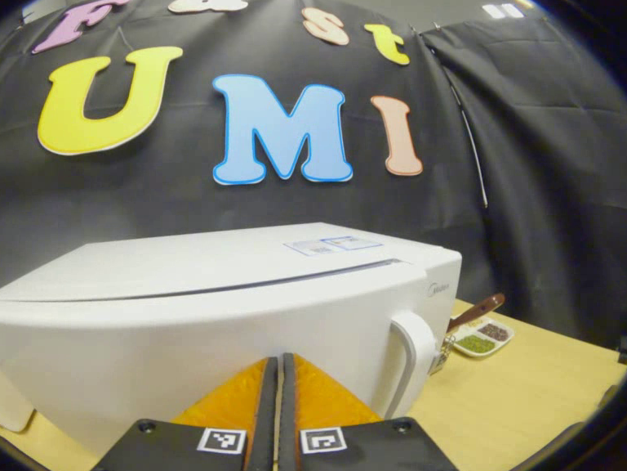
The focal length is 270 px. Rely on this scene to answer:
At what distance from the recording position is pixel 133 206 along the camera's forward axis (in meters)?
0.422

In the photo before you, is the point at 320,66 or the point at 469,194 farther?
the point at 469,194

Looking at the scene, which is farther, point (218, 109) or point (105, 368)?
point (218, 109)

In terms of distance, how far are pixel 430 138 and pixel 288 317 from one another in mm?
963

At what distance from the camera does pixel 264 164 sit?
555 millimetres

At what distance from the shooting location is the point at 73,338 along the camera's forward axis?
8.7cm

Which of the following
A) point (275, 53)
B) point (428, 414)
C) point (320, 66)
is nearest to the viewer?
point (428, 414)

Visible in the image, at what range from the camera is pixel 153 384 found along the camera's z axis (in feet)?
0.362

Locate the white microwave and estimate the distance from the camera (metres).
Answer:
[215, 308], 0.125 metres

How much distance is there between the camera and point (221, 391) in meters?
0.096

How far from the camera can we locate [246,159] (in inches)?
20.99

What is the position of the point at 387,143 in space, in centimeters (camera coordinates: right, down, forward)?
(23.5, -31.9, 74.1)

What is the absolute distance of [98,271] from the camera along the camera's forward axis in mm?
171

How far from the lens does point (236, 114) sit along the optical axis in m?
0.517

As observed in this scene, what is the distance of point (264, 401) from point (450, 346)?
397 mm

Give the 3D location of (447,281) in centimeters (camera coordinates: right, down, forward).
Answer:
(13.2, 4.9, 22.6)

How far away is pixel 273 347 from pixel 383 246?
0.167 m

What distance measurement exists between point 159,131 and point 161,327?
0.504 metres
